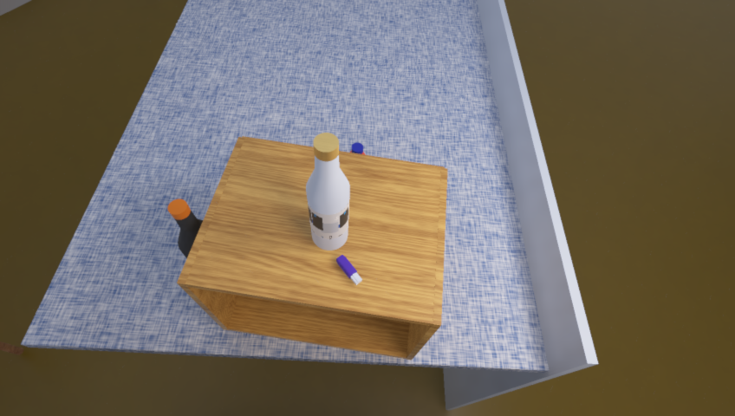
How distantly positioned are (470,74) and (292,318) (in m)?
0.974

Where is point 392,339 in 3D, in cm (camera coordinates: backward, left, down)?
(-82.5, -5.3, 27.9)

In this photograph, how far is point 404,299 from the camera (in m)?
0.598

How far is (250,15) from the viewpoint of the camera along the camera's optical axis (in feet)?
4.597

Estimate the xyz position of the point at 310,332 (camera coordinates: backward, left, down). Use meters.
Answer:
(-0.822, 0.120, 0.263)

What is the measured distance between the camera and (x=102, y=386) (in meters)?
1.582

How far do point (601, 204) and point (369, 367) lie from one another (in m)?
1.600

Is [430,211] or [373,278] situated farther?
[430,211]

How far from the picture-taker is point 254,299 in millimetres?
851

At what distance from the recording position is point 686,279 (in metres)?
2.003

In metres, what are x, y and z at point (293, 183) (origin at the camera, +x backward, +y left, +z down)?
(-0.697, 0.133, -0.044)

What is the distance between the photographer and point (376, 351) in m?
0.810

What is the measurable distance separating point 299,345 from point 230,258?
301 millimetres

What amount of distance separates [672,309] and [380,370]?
147.5 cm

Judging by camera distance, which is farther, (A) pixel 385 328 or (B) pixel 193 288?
(A) pixel 385 328

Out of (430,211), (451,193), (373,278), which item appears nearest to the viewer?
(373,278)

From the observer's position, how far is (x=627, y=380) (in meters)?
1.723

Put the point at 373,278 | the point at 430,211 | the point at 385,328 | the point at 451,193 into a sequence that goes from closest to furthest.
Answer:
the point at 373,278 < the point at 430,211 < the point at 385,328 < the point at 451,193

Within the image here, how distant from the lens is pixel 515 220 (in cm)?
101.5

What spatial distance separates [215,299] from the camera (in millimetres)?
721

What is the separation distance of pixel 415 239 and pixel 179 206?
1.283ft

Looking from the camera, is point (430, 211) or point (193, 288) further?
point (430, 211)

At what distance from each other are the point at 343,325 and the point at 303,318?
87mm
